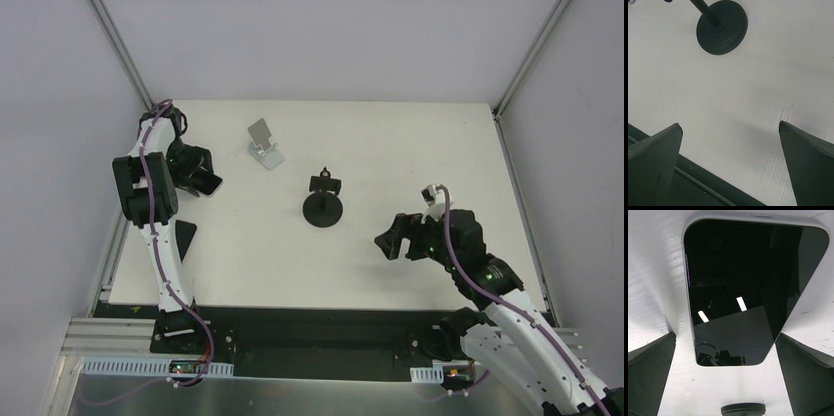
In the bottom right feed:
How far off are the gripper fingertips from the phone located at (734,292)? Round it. 0.06 m
